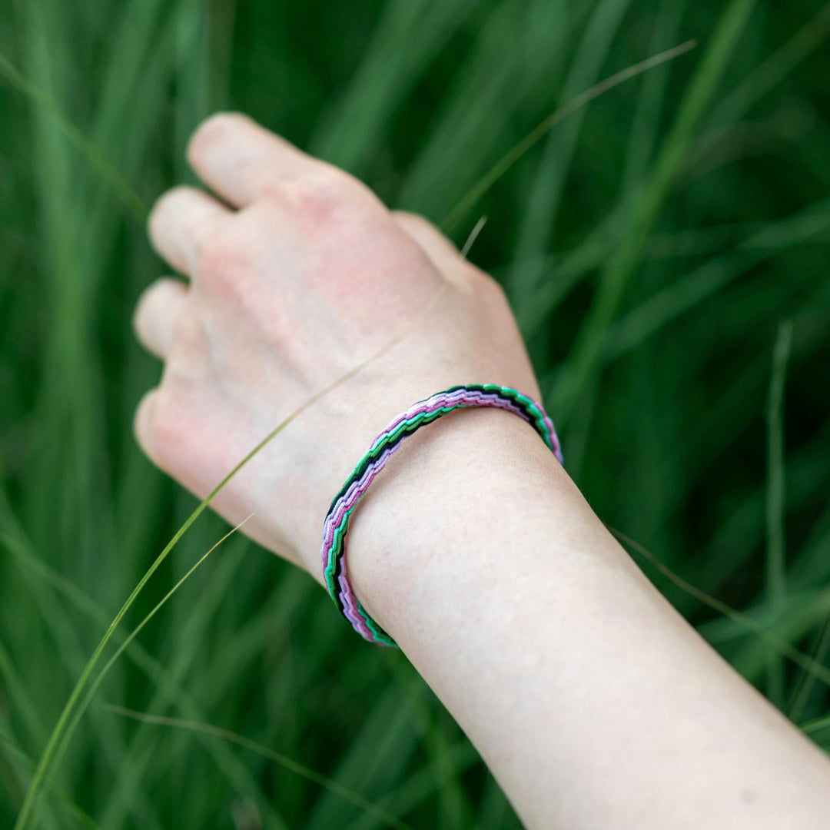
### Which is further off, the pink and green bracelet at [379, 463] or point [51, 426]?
Point [51, 426]

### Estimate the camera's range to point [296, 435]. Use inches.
12.1 inches

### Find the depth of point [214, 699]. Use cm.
37.7 centimeters

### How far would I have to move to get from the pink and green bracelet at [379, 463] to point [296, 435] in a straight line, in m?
0.042 meters

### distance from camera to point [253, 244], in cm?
33.1 centimeters

